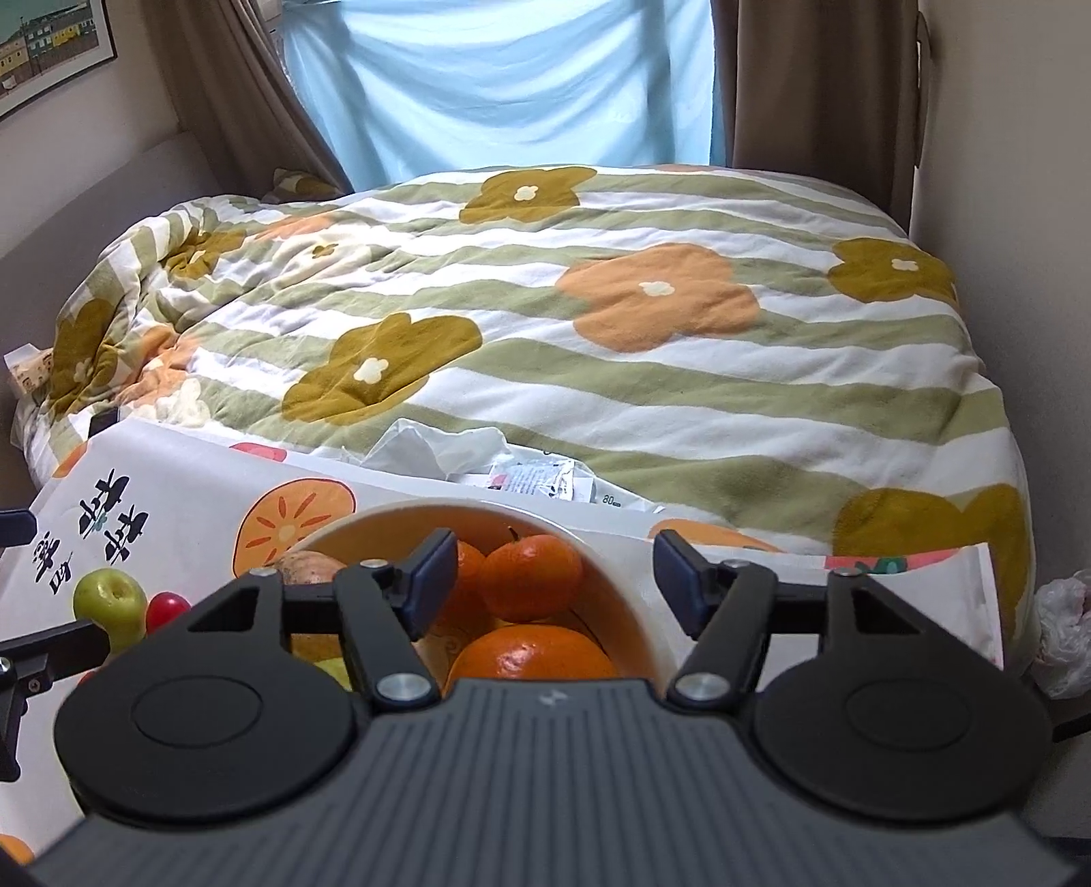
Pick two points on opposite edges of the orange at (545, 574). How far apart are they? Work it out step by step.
Real size ≈ 4.0 cm
Endpoints: (480, 591), (582, 565)
Size in pixels = √((582 - 480)² + (591 - 565)²) = 105 px
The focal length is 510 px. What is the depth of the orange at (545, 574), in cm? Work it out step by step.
Distance = focal length · real size / size in pixels = 510 · 4.0 / 105 = 19.4 cm
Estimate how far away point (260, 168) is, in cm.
146.0
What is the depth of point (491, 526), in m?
0.216
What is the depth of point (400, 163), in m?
1.459
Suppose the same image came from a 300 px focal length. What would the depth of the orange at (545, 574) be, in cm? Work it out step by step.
Distance = focal length · real size / size in pixels = 300 · 4.0 / 105 = 11.4 cm
